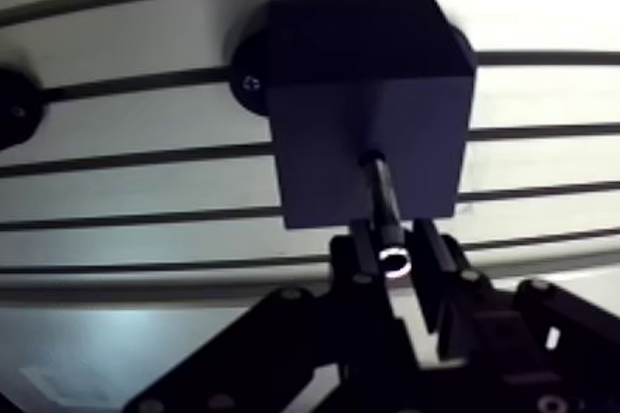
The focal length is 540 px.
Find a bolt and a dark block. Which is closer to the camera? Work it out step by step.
Bolt: at (150, 406), depth ~ 9.2 cm
Dark block: at (372, 66), depth ~ 18.8 cm
Comparison: 9.2 < 18.8
Closer to the camera: bolt
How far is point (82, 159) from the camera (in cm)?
30.5
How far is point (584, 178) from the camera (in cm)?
31.3
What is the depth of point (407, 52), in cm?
19.3
